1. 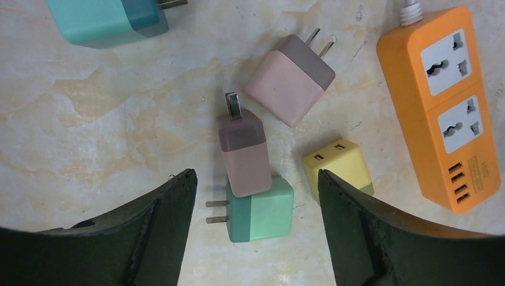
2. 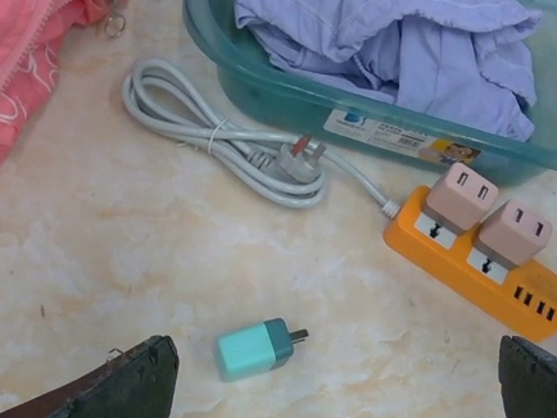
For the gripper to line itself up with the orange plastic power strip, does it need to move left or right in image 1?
Right
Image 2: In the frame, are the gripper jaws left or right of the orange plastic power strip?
Left
